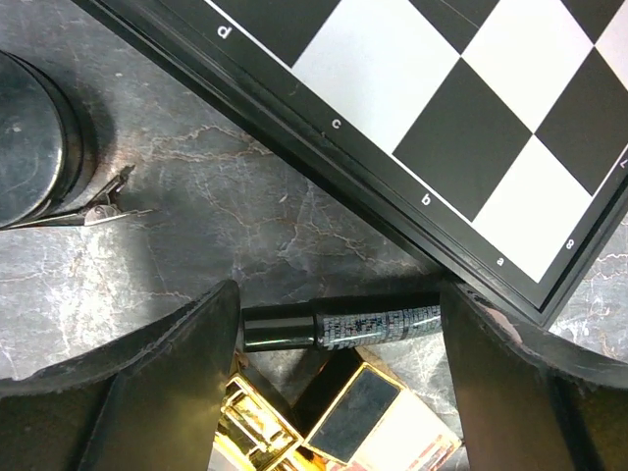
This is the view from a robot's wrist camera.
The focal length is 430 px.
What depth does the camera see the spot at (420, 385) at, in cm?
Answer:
I'd estimate 18.3 centimetres.
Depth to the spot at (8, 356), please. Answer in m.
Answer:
It's roughly 0.141 metres from the lens.
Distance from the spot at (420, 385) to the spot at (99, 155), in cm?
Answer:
Close to 15.2 centimetres.
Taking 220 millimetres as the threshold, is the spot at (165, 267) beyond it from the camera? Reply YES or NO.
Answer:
NO.
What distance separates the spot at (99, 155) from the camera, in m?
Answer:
Roughly 0.135 metres from the viewpoint.
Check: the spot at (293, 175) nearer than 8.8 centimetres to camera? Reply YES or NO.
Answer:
NO.
